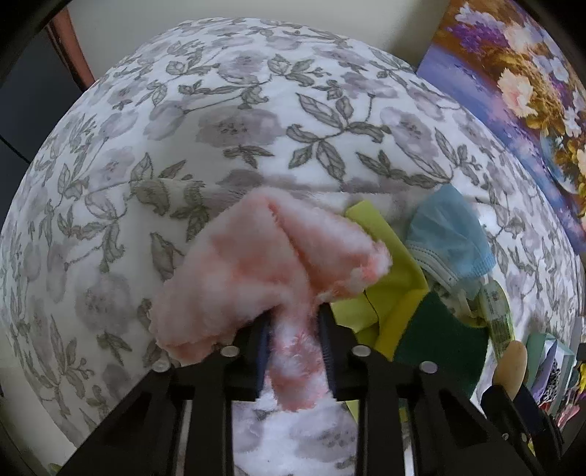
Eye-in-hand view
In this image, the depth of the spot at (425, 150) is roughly 180 mm.
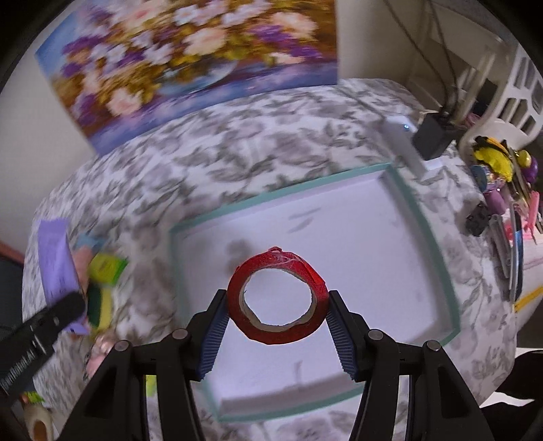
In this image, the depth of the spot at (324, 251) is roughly 227 mm.
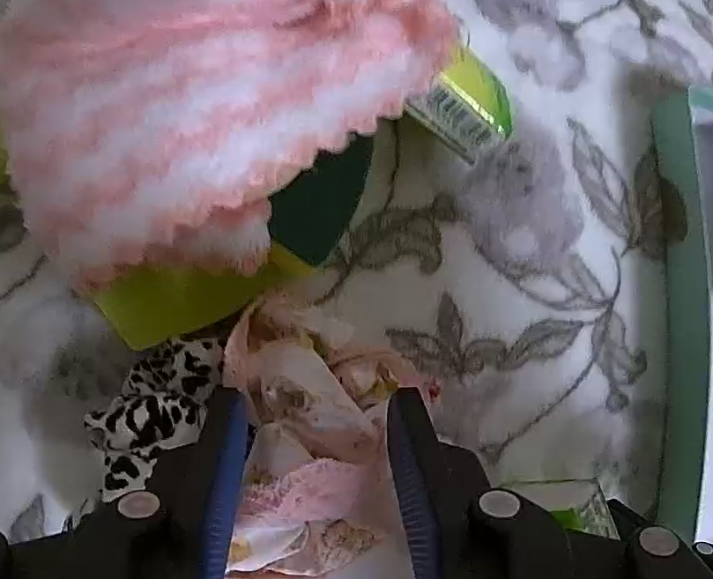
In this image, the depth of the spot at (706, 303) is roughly 184 mm.
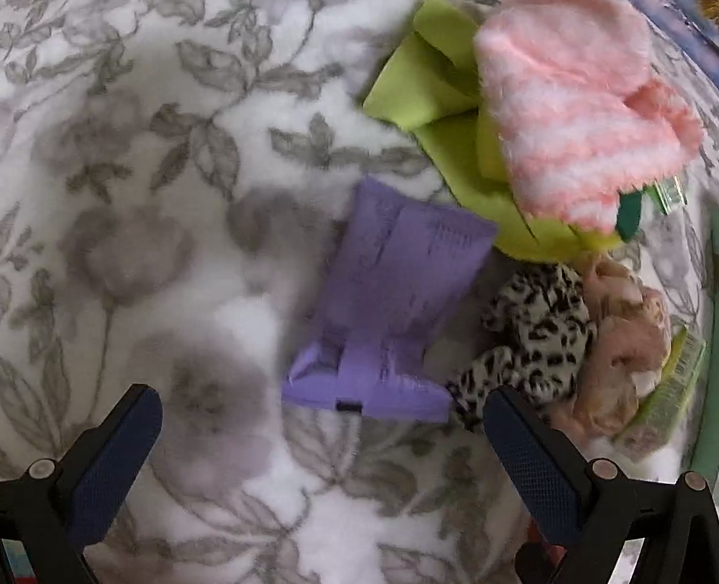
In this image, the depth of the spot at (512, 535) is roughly 151 mm.
